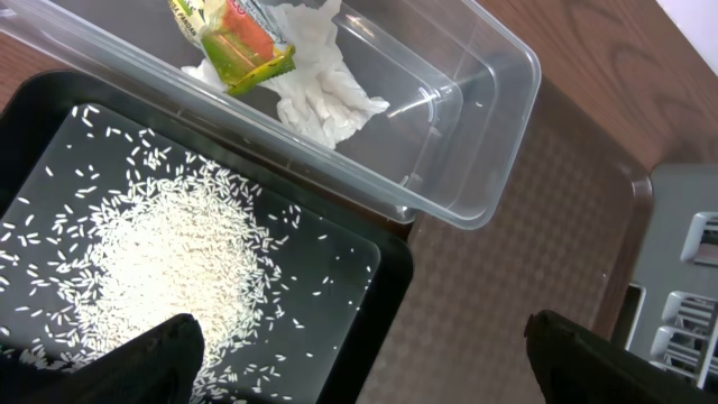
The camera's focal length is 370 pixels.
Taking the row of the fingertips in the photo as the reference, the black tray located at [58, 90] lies above it.
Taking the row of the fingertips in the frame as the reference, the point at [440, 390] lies below it.
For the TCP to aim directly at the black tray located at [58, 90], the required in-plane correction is 7 in to the left and 1 in up.
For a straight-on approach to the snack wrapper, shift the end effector 3 in to the left and 3 in up.
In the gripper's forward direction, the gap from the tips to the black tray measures 6 in.
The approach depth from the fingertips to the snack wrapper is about 7 in.
